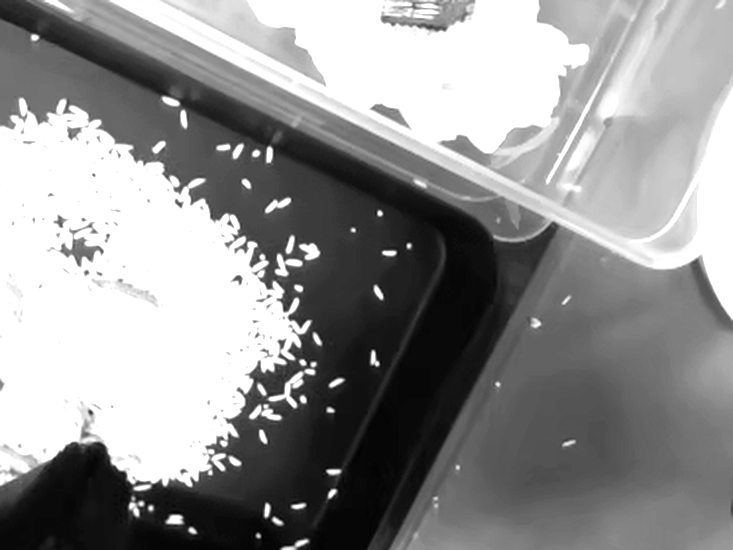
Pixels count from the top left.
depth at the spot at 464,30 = 216 millimeters
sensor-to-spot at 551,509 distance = 315 millimeters
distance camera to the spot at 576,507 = 318 millimeters
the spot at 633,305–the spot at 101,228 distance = 235 millimeters
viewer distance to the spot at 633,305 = 298 millimeters
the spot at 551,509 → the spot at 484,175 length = 206 millimeters
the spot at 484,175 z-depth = 182 millimeters
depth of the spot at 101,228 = 249 millimeters
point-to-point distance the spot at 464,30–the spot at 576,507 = 238 millimeters
